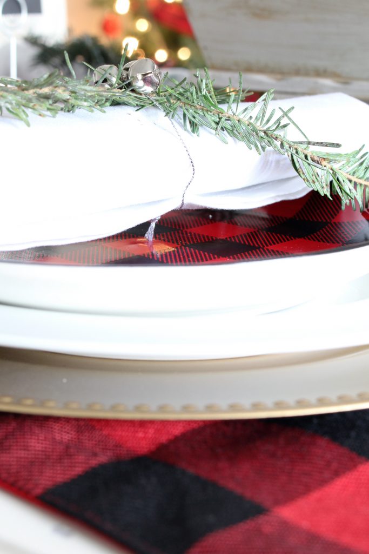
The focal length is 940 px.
which is nearer, the silver jingle bell located at (142, 75) or point (336, 460) point (336, 460)
Estimate how far from the lens point (145, 272) is. Answer in millimetres. No need to be exact. Leave out the unit. 507
Estimate how far from the lens point (323, 427) is. Answer in millimetres. No need to be exact. Leave out the unit. 513
How far off is point (52, 186) from whoever took this picture? Answer in millimetres. No need to be exact. Leave out the unit. 544
how far away is point (52, 186) from the silver jingle bell located at (142, 75)
Answer in millimetres. No need to be exact. Leave out the unit. 103
Checking: how far is point (336, 460) from point (145, 272)? Answer in millimetres. No need to be exact. Leave out the unit. 142
